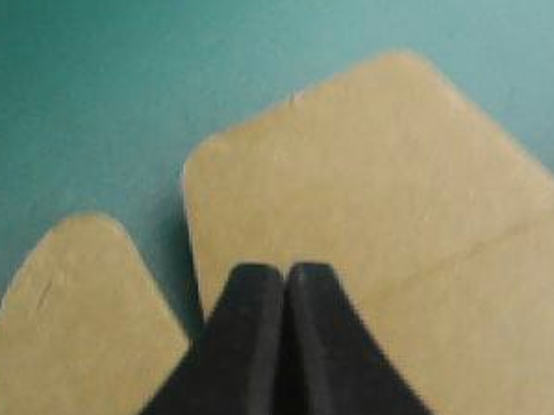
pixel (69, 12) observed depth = 481 millimetres
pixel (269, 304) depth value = 107 millimetres
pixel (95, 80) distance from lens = 474 millimetres
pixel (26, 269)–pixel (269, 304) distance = 350 millimetres
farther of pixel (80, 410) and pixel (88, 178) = pixel (88, 178)
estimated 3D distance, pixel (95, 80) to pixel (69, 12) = 42 millimetres
